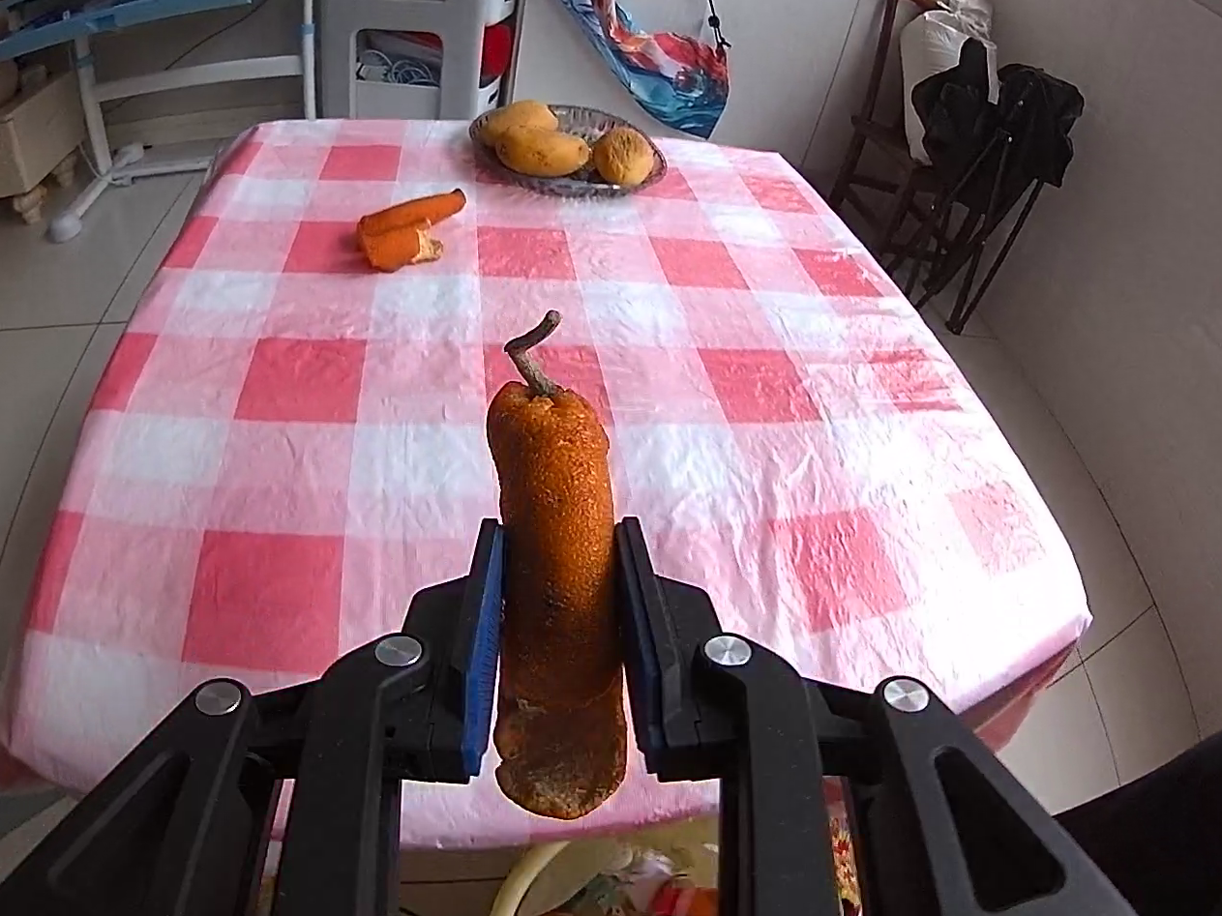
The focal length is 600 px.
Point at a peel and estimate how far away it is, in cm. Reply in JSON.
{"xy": [555, 600], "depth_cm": 10.3}
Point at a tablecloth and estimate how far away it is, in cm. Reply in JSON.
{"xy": [401, 388], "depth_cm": 25.9}
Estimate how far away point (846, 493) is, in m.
0.249
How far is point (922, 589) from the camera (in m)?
0.213
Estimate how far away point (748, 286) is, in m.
0.358
